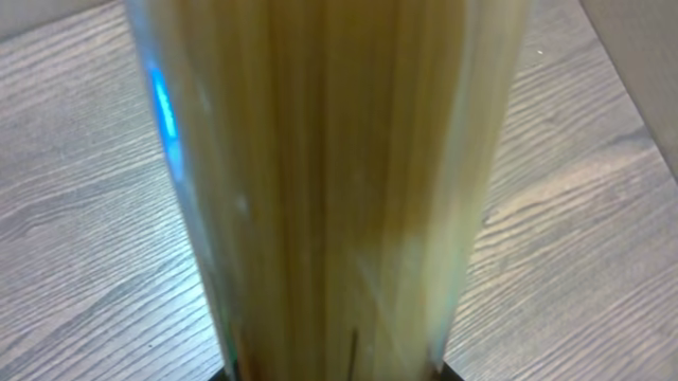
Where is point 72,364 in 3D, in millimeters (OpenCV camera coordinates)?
(-235, 157, 303)

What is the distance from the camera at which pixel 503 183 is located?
387 millimetres

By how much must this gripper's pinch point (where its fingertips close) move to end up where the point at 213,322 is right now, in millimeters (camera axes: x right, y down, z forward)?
(-116, 92, 230)

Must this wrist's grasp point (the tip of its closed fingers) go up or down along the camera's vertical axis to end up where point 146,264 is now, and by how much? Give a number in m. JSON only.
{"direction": "down", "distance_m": 0.036}

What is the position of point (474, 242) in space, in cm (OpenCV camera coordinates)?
(15.1, 5.9, 37.5)

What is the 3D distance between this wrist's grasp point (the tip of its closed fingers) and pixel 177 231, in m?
0.278

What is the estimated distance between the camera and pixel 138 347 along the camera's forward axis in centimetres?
31.3

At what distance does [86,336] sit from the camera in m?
0.307

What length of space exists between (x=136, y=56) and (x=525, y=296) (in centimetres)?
48.2

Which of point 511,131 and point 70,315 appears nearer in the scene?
point 70,315

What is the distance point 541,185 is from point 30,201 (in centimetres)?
52.4

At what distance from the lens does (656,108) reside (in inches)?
16.26

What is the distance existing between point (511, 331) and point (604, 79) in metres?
0.329

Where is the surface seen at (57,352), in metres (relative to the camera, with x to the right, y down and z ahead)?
(-0.247, 0.146, 0.302)

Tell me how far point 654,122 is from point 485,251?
27.7cm

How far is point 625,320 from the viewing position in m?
0.397

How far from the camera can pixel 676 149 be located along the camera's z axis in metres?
0.416

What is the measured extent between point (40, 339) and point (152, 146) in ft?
0.640

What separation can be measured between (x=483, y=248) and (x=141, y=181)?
35.9 cm

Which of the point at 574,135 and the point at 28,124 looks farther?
the point at 574,135

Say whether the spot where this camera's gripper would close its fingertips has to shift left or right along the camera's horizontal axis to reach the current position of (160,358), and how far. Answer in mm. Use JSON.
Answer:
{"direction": "left", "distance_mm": 162}

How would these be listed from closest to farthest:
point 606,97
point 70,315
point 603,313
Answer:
point 70,315 → point 603,313 → point 606,97

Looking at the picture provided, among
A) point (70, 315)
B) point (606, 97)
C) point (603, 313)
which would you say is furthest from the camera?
point (606, 97)

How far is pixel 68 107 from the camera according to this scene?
322mm

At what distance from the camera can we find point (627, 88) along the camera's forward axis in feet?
1.401

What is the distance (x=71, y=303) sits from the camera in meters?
0.307

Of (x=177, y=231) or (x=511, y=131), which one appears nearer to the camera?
(x=177, y=231)
